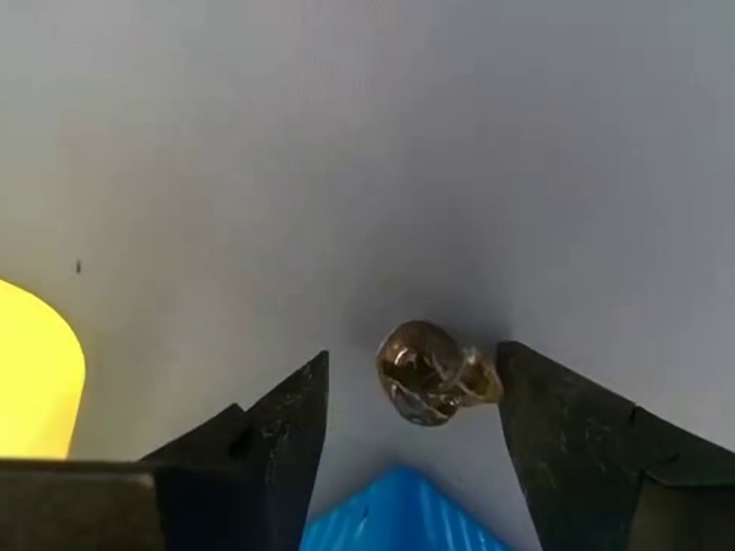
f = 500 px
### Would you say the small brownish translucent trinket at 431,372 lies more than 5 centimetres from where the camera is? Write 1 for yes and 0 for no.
1

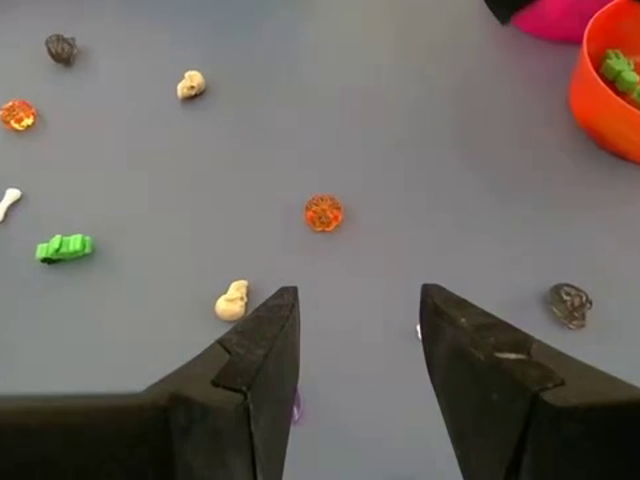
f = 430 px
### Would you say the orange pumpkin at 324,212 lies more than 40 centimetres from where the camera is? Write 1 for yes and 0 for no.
0

